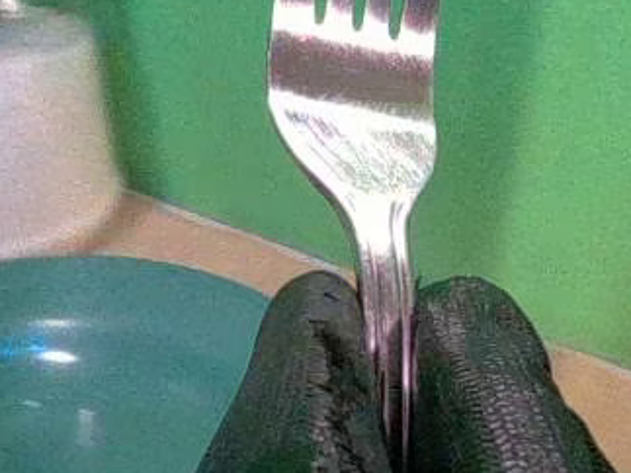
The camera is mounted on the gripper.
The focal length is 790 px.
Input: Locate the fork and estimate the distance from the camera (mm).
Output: x=366, y=85, 120 millimeters
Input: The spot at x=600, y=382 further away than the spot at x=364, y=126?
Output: Yep.
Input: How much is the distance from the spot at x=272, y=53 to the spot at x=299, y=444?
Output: Around 71 millimeters.
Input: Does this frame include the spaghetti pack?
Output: Nope.
